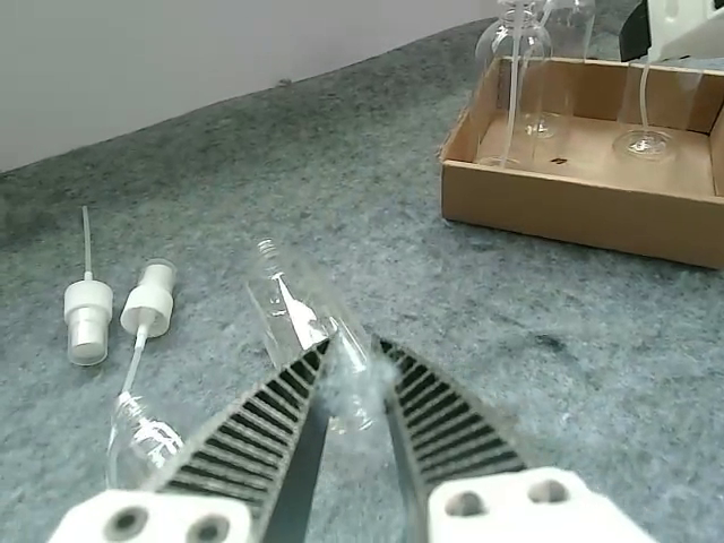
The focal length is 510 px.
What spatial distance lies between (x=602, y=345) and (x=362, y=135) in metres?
0.23

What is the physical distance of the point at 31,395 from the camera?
24.4cm

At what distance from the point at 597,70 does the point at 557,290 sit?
0.612ft

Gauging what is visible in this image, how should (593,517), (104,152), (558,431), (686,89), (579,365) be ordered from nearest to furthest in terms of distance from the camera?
1. (593,517)
2. (558,431)
3. (579,365)
4. (686,89)
5. (104,152)

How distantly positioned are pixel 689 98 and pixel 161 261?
35.9cm

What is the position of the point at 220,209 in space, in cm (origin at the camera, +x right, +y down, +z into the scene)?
(-9.4, -4.1, 33.8)

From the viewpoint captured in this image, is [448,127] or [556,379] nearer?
[556,379]

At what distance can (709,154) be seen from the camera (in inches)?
13.16

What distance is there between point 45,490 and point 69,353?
0.06 metres

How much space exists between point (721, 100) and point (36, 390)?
43.6 cm

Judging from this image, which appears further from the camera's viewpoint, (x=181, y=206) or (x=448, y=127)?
(x=448, y=127)

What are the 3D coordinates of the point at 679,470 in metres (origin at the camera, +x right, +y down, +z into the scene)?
(0.121, 0.076, 0.195)

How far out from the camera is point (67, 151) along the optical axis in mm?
409

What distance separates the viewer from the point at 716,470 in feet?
0.64

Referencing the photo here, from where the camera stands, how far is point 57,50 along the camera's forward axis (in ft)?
1.20

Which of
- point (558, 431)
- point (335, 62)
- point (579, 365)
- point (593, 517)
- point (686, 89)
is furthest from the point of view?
point (335, 62)

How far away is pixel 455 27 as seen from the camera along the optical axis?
520 millimetres

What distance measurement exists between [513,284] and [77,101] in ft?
1.15

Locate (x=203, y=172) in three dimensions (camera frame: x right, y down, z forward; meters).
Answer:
(-0.116, -0.072, 0.372)

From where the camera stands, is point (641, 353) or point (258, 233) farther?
point (258, 233)

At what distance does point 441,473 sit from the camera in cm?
8.6

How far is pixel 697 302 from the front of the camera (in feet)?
0.82

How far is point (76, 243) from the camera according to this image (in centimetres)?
32.4
